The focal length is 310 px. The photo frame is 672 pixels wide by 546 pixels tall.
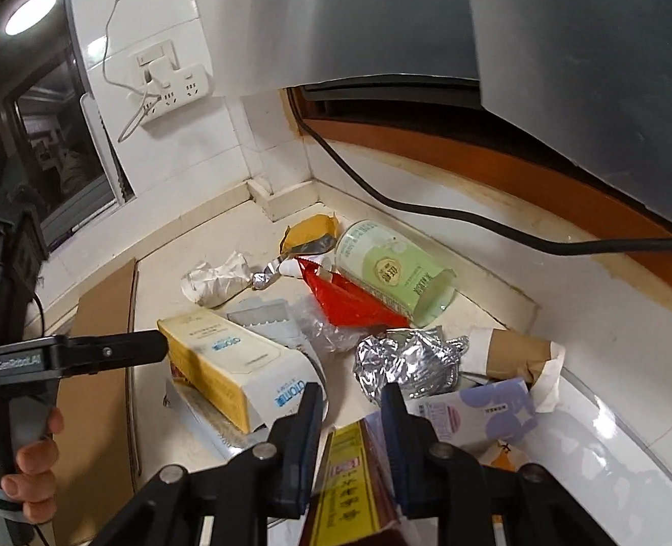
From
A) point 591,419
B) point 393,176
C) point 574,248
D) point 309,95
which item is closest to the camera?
point 574,248

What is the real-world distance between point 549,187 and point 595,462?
0.189m

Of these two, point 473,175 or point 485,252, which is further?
point 485,252

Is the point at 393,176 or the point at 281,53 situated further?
the point at 393,176

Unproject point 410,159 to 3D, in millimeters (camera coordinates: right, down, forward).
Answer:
(66, -105, 262)

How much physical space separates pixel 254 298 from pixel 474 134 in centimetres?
27.8

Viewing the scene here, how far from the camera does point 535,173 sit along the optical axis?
0.508 ft

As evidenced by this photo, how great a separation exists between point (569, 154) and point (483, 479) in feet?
0.292

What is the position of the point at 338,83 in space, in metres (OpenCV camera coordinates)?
(0.000, -0.195, 0.276)

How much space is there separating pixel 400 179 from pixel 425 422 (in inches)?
9.91

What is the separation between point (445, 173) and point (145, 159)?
52.1 centimetres

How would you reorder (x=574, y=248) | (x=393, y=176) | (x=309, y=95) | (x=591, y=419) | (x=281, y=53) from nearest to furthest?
(x=574, y=248)
(x=591, y=419)
(x=281, y=53)
(x=393, y=176)
(x=309, y=95)

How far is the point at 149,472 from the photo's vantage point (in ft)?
0.625

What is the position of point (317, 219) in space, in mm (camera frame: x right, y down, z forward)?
(-23, -66, 383)

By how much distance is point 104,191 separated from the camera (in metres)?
0.530

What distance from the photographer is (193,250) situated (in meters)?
0.490

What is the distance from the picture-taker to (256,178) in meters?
0.554

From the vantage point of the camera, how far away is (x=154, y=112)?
0.415 m

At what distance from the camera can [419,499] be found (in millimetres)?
56

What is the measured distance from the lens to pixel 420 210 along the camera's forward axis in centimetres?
23.4

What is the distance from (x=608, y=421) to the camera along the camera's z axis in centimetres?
14.2

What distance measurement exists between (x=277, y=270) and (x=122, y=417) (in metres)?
0.244

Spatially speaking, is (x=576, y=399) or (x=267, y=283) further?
(x=267, y=283)
